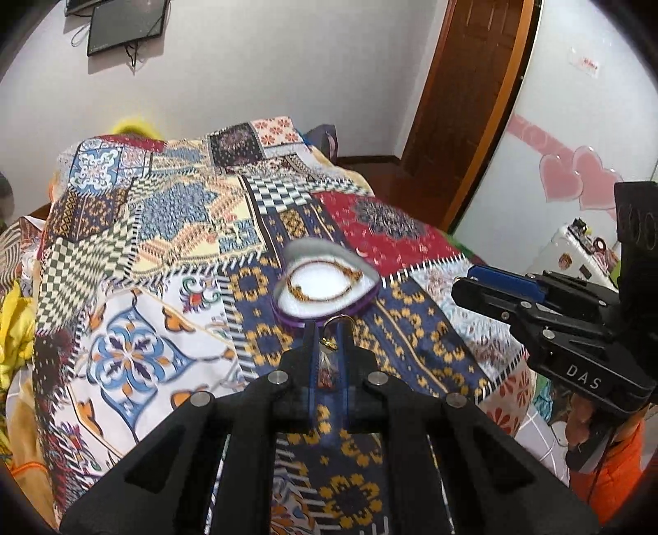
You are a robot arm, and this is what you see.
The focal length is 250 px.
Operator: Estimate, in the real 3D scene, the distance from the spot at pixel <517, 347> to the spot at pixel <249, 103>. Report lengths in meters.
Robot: Approx. 1.537 m.
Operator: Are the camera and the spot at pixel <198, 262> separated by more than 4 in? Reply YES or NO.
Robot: YES.
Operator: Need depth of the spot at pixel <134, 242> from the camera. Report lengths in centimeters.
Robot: Approx. 25.7 cm.
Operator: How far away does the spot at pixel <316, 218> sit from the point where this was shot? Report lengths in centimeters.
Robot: Approx. 33.3 cm.
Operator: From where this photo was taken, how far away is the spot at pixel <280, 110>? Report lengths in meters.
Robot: Approx. 1.306 m.
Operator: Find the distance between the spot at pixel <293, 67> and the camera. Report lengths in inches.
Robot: Approx. 44.2 in.
